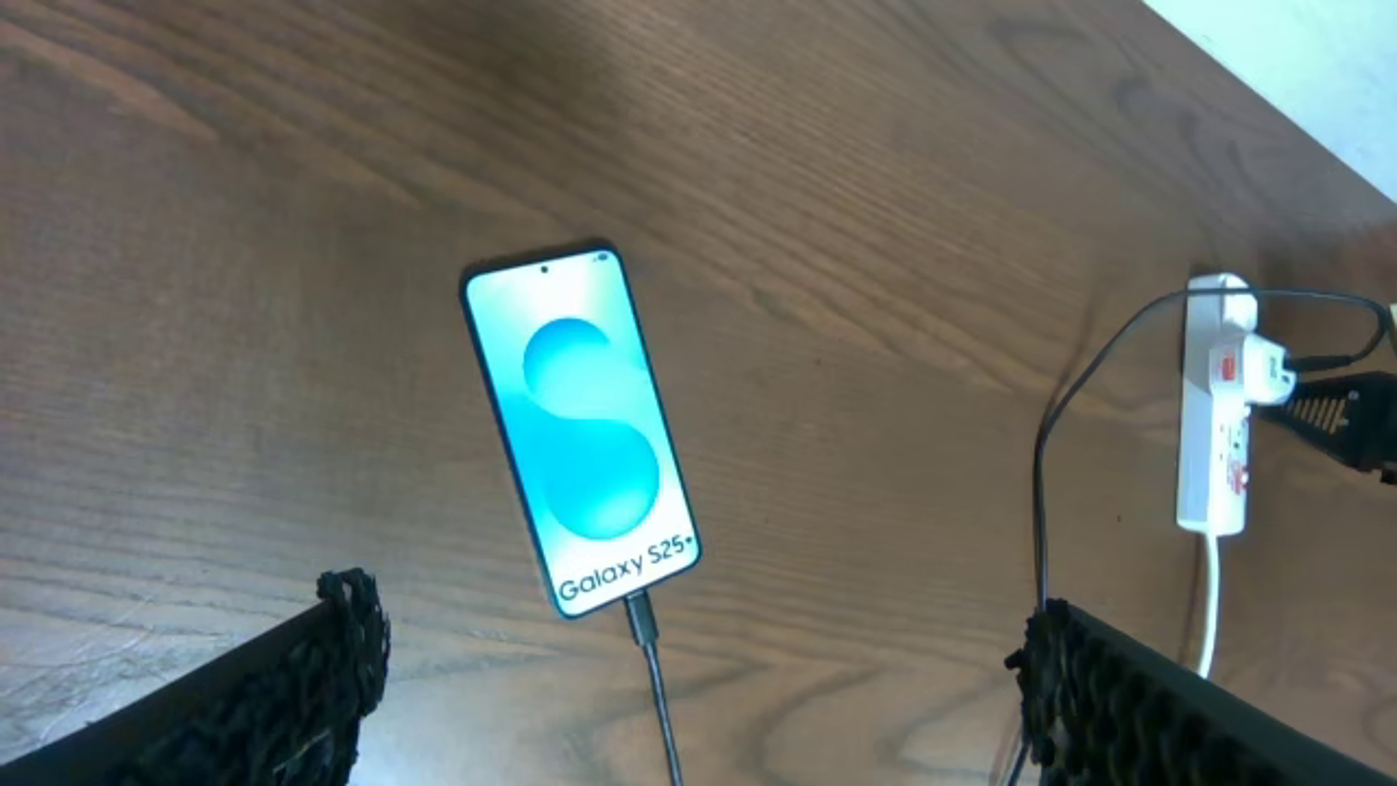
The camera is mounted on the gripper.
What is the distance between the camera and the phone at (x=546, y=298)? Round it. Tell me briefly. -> In camera coordinates, the phone at (x=546, y=298) has a depth of 31 centimeters.
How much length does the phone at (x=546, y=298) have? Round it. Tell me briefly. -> Measured along its longest side, the phone at (x=546, y=298) is about 16 centimeters.
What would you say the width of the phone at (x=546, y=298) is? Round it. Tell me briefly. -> The phone at (x=546, y=298) measures 7 centimeters across.
